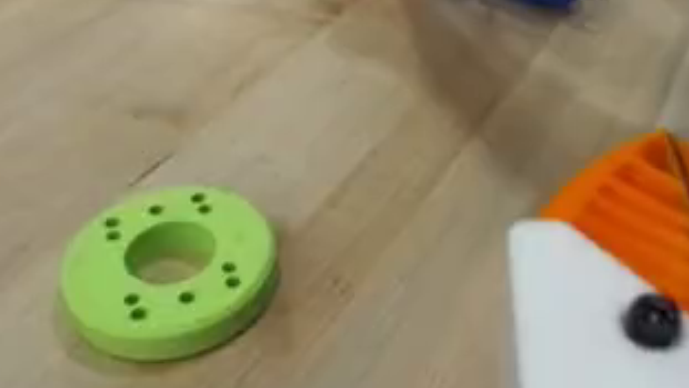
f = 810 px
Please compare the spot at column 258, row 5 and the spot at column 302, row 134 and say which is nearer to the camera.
The spot at column 302, row 134
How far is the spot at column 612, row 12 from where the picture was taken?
556 mm
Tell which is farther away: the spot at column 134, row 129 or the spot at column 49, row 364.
The spot at column 134, row 129
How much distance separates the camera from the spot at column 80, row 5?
576 mm
